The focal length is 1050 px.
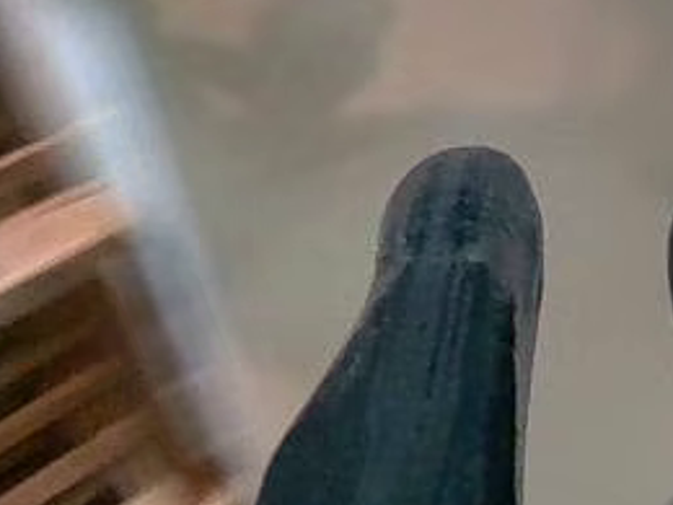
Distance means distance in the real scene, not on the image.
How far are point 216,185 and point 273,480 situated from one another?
27.6 cm

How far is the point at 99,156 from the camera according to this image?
12.80 inches

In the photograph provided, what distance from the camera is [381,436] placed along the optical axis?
0.205 ft

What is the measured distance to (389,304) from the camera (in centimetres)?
7.3

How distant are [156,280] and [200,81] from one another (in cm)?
6.9

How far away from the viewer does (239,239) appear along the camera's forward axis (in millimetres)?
356

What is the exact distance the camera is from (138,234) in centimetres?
33.9

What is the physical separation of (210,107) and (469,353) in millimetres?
263

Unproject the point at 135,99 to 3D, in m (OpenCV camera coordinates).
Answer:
(-0.055, -0.043, 0.307)

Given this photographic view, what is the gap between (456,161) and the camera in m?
0.094

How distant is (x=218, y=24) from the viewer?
304 mm

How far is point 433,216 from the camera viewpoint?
8.2 centimetres

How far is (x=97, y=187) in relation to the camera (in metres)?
0.343

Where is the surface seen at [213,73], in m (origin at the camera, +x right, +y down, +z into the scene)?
(-0.035, -0.052, 0.314)

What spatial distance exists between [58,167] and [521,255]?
31.4 cm

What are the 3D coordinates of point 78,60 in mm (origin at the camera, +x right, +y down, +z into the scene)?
(-68, -52, 295)
